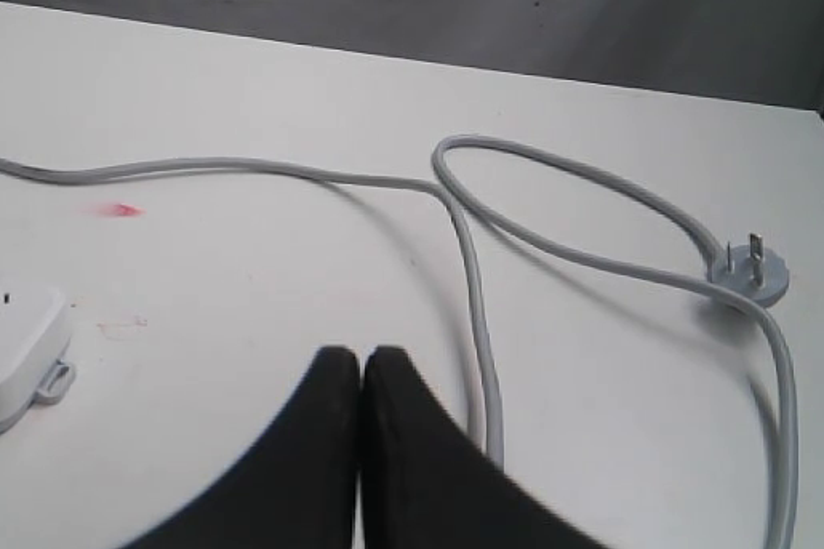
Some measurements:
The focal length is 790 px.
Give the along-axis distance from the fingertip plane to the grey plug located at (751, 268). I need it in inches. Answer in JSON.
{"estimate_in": 11.3}
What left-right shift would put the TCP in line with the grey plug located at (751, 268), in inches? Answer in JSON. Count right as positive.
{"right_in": 8.6}
